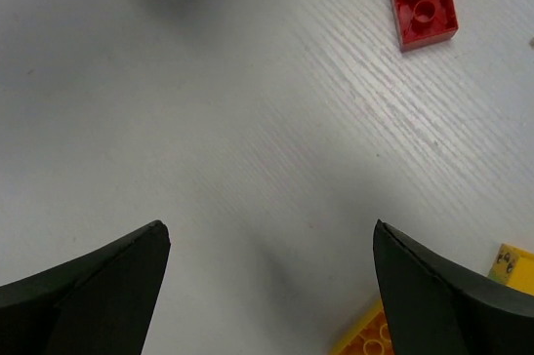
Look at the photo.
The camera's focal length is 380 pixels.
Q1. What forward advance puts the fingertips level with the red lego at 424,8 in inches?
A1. 5.7

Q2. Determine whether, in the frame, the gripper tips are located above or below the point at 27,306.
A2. above

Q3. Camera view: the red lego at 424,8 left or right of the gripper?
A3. right

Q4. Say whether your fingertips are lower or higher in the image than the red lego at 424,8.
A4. lower

